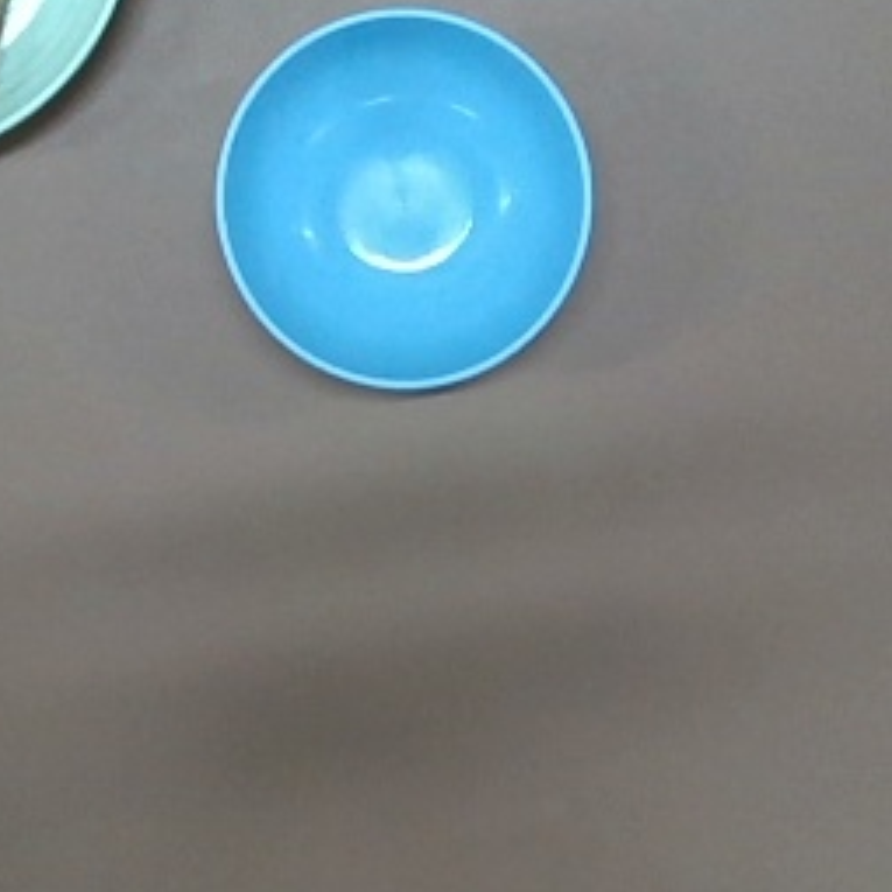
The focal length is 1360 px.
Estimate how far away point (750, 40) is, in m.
0.526
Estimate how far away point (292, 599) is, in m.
0.566
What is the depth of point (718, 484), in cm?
55.6
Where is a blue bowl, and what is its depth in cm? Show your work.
Location: (404, 162)
Edge pixels: (404, 12), (404, 386)
Size in pixels = 386 − 12 = 374 px
Physical size ≈ 13.5 cm
Depth = focal length × physical size / size in pixels = 1360 × 13.5 / 374 = 49.1 cm
